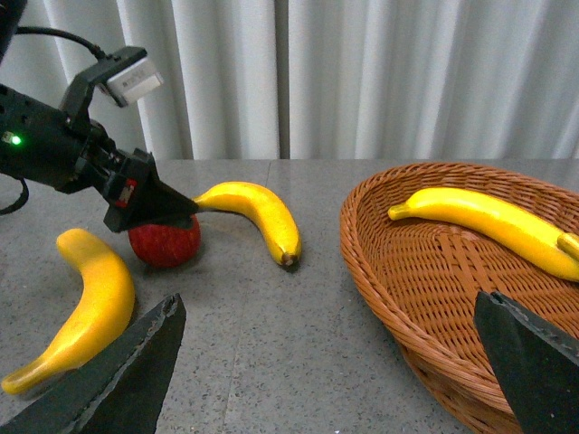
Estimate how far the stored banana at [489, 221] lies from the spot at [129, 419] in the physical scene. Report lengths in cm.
38.8
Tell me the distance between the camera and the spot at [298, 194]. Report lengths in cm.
51.6
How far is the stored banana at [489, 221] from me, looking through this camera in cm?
37.3
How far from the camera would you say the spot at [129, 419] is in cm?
7.0
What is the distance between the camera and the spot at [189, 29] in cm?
54.5
